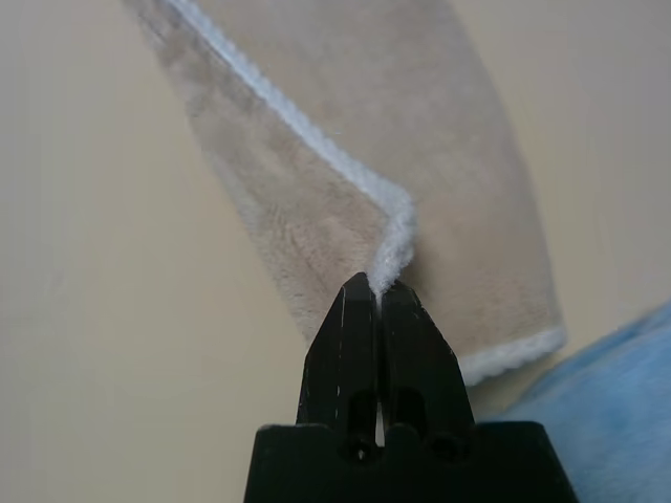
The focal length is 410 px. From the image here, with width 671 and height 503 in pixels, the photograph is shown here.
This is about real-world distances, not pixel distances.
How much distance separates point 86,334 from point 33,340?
2.2cm

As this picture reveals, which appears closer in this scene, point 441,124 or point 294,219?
point 294,219

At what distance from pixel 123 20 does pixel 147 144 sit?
0.293 ft

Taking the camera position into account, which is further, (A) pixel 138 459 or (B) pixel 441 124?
(B) pixel 441 124

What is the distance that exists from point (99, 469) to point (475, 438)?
16.2 centimetres

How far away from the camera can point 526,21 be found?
11.13 inches

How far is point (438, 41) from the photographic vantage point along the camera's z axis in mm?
265

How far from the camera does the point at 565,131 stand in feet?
0.822

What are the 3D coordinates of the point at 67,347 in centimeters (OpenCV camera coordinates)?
(-11.5, 4.0, 17.9)

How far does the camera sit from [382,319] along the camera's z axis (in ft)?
0.332

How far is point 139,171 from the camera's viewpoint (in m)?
0.210

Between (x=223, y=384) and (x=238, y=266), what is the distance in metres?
0.054

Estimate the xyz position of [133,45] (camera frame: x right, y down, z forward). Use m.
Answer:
(-0.114, -0.122, 0.236)

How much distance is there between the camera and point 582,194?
0.235 m

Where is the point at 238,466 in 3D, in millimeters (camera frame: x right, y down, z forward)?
(-38, 88, 170)

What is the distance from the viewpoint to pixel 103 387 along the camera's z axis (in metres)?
0.175

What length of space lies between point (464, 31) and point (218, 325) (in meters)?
0.246

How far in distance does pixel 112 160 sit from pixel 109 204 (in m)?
0.026

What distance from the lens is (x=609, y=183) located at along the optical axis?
24.0 centimetres

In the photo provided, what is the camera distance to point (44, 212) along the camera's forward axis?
200 millimetres

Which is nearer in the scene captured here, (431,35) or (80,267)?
(80,267)
